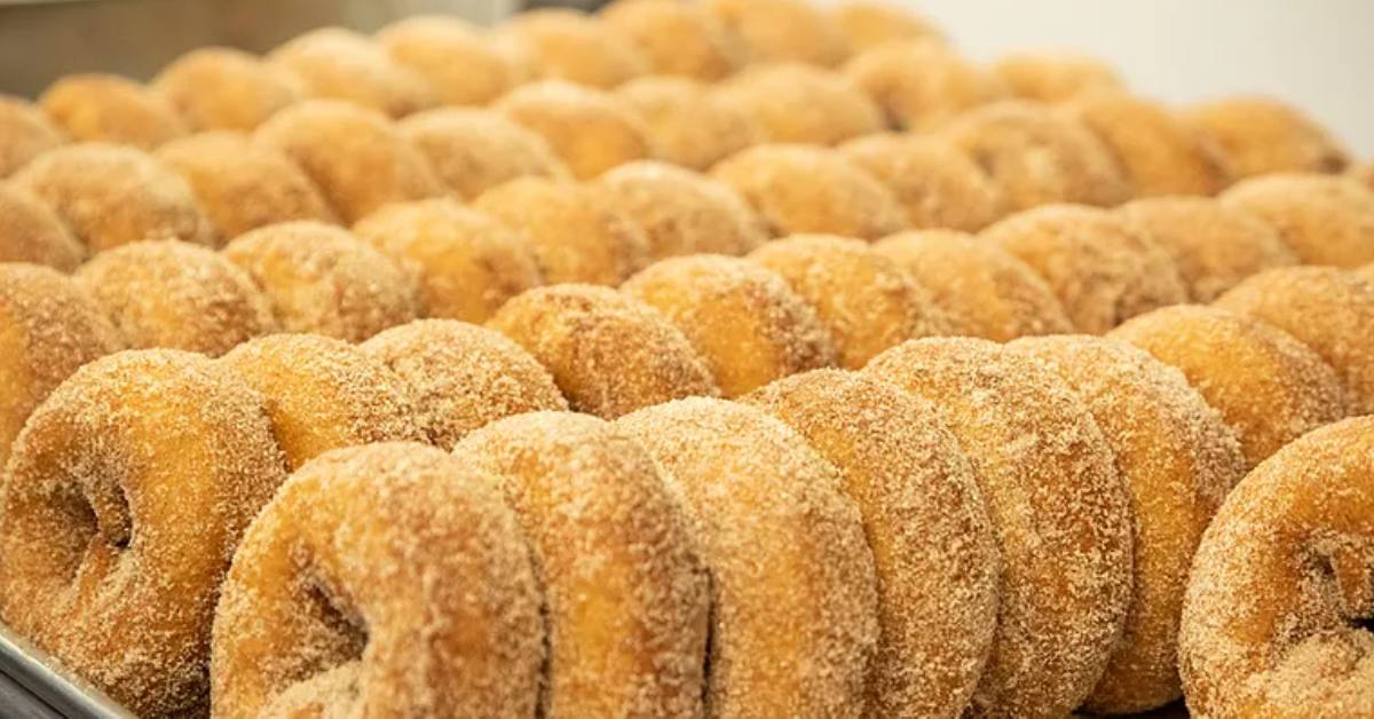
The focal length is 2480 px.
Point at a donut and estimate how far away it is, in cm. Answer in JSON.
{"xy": [1245, 371], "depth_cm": 76.8}
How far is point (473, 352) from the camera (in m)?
0.743
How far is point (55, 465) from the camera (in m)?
0.704
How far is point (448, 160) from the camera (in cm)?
99.3
